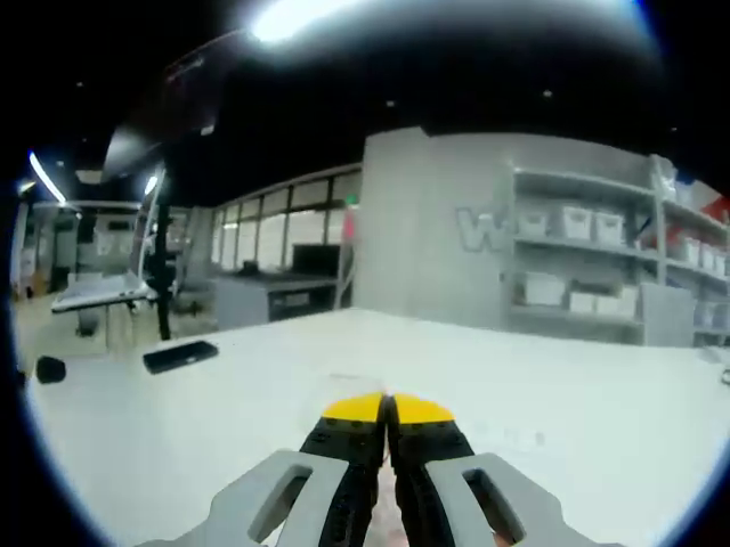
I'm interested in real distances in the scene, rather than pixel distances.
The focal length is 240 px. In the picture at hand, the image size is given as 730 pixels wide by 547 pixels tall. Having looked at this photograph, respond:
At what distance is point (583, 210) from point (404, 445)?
6.786 feet

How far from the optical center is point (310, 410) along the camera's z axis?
0.288m

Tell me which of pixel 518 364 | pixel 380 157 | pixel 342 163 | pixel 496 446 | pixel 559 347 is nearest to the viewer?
pixel 496 446

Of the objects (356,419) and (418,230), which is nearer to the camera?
(356,419)

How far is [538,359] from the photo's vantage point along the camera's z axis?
20.05 inches

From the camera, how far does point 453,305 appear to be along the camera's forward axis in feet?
8.066

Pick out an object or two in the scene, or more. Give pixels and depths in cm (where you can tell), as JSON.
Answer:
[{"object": "bag", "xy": [389, 515]}, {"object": "black phone", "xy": [180, 354], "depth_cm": 33.2}]

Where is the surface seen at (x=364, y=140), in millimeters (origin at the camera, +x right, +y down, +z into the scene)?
(-224, -1960, 2897)

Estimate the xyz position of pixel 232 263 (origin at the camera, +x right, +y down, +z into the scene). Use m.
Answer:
(-3.095, -0.424, 4.366)

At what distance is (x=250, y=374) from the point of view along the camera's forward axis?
1.167ft

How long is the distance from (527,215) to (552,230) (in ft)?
0.868

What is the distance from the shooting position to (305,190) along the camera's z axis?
393.4 centimetres

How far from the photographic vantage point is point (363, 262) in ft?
8.955

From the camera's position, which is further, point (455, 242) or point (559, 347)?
point (455, 242)

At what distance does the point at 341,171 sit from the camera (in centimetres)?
359.9

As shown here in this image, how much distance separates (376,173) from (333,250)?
4.175 ft

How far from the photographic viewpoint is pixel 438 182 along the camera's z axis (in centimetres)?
248.2

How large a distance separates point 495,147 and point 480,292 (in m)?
1.647
